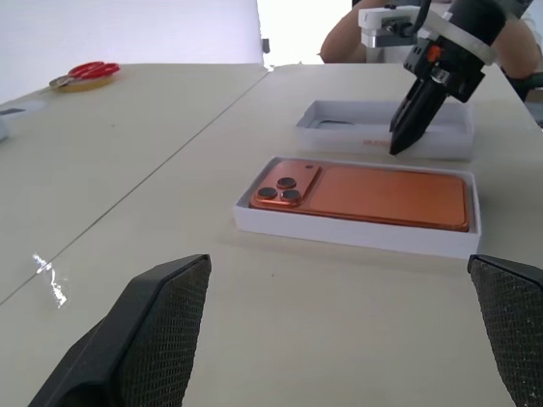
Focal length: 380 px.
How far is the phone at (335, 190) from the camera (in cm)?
28.8
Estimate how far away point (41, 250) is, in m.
0.287
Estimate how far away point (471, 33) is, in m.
0.296
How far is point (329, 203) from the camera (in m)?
0.280
